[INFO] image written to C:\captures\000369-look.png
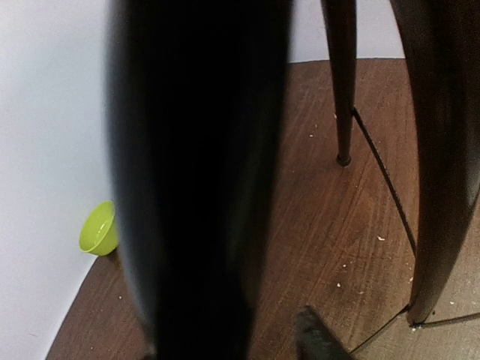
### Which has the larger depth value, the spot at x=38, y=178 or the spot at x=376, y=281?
spot at x=38, y=178

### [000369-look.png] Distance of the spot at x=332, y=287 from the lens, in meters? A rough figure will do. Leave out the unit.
0.24

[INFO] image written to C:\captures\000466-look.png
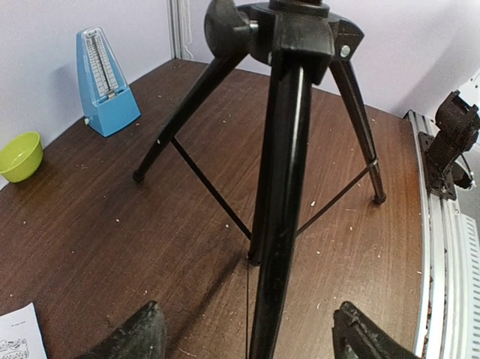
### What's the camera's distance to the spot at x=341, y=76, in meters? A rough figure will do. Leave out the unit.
0.13

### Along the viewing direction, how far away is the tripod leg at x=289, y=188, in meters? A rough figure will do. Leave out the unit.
0.09

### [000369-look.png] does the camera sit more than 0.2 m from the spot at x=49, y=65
yes

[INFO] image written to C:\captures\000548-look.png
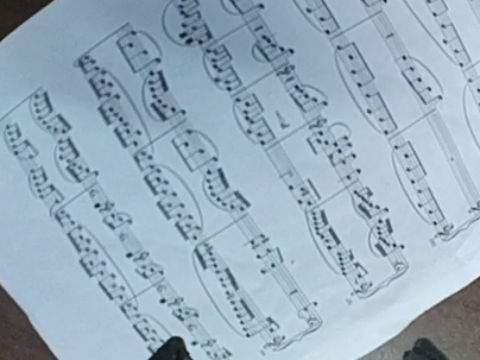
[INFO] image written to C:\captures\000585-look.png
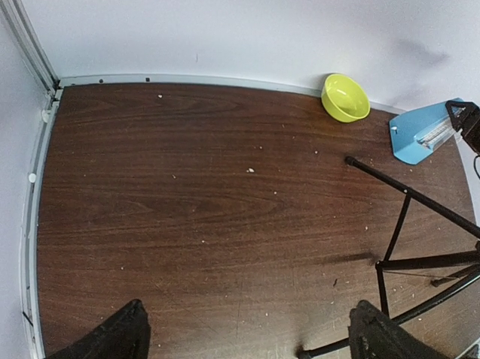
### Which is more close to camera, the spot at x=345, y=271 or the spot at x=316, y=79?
spot at x=345, y=271

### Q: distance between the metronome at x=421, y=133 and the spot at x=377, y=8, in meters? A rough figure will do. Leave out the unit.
0.28

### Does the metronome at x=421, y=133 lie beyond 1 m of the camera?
no

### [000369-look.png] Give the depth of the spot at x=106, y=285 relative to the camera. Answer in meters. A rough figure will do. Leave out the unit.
0.38

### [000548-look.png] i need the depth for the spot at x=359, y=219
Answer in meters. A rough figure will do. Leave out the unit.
0.16

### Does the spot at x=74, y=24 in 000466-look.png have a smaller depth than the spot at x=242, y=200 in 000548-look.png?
no

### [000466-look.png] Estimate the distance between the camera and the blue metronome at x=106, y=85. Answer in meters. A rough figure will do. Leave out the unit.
0.39

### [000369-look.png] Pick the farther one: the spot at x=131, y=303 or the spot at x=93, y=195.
spot at x=93, y=195

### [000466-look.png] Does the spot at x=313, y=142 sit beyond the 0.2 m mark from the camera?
yes

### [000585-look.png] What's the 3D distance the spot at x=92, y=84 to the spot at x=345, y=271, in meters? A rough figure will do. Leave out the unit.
0.59

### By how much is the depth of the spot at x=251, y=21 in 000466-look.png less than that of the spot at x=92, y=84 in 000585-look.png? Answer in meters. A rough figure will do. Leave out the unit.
0.33

